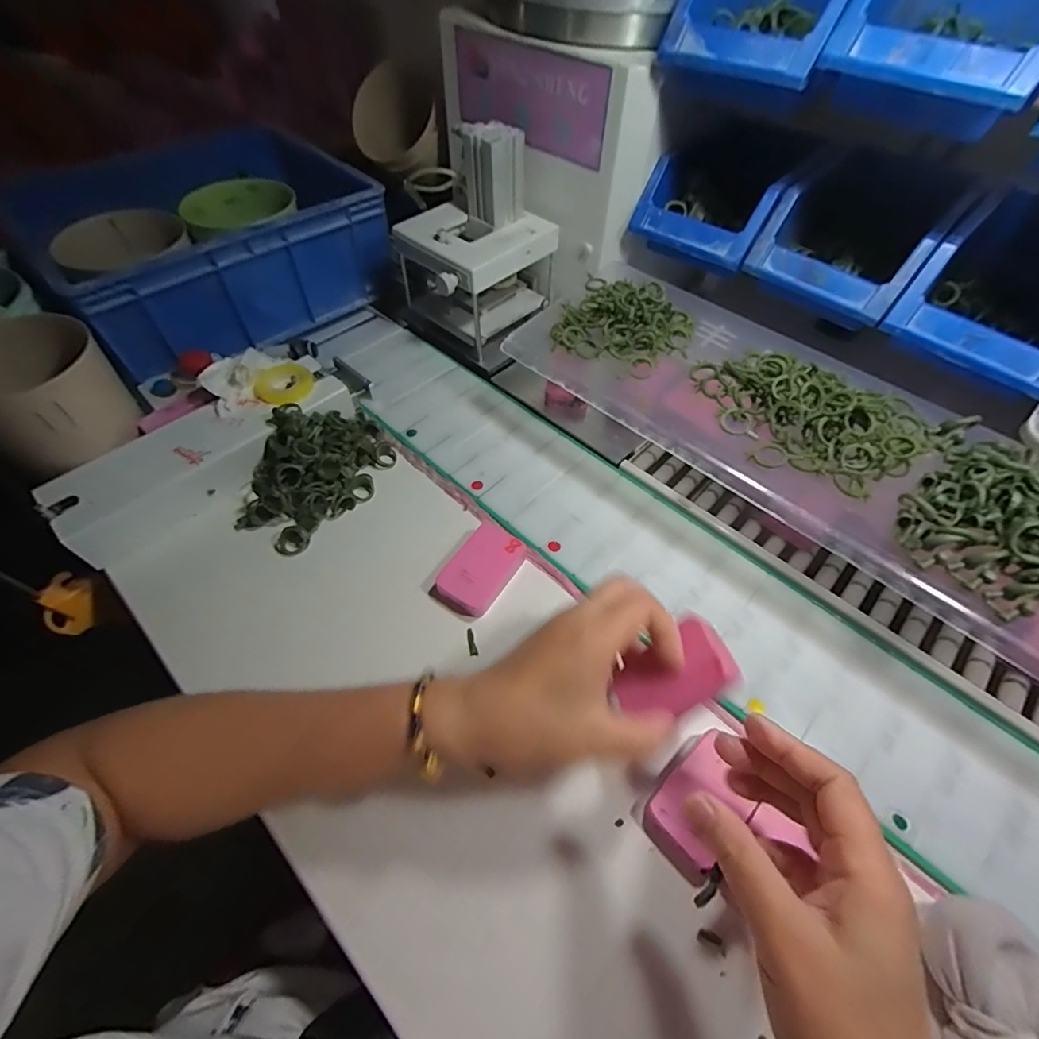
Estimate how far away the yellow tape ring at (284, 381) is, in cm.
47.4
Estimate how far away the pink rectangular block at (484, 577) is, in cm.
40.4
